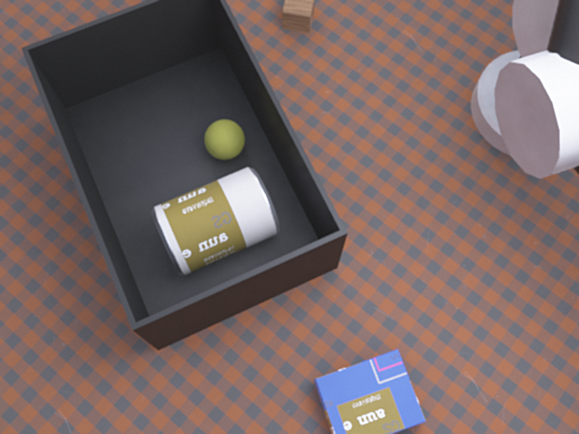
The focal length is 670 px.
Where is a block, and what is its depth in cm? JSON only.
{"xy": [298, 14], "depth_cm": 75.8}
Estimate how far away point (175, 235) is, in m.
0.625
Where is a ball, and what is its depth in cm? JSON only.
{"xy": [224, 139], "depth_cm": 69.4}
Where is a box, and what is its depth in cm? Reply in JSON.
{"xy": [370, 397], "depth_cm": 62.4}
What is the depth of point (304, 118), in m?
0.751
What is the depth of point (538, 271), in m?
0.694
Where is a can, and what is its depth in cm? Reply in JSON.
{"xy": [216, 221], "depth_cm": 63.1}
